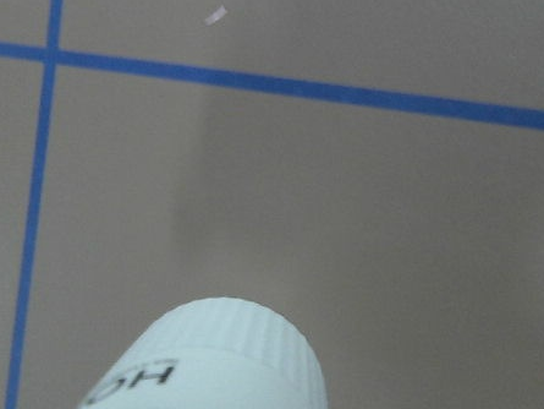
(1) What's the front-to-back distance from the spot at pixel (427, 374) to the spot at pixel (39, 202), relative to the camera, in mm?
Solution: 91 mm.
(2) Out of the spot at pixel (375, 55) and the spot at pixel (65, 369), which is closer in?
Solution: The spot at pixel (375, 55).
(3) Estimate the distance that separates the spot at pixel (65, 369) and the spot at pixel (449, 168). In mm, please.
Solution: 287 mm.
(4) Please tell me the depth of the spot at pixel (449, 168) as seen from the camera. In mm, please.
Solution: 293 mm.
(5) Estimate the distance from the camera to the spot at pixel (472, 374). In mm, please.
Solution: 294 mm.
